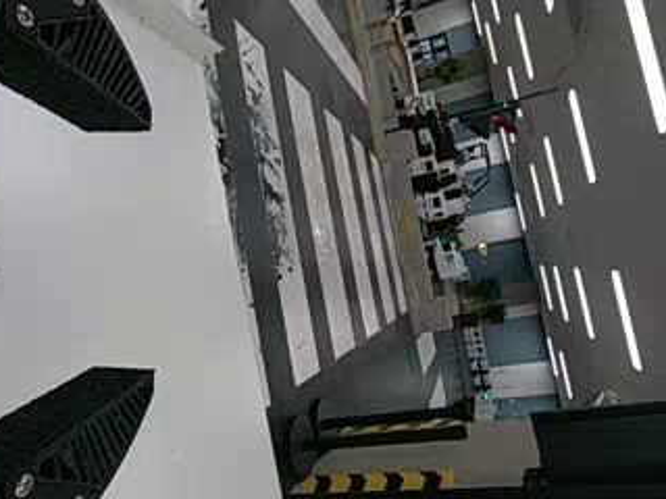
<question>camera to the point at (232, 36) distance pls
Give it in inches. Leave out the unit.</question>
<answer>105.5</answer>
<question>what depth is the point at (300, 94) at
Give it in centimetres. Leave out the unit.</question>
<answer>372.8</answer>
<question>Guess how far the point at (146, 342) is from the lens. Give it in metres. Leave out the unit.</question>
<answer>0.501</answer>
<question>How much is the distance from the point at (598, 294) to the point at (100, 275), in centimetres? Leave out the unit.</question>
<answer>770.4</answer>
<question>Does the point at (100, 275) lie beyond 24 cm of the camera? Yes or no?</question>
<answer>yes</answer>
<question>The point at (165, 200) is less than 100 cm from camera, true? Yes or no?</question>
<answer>yes</answer>
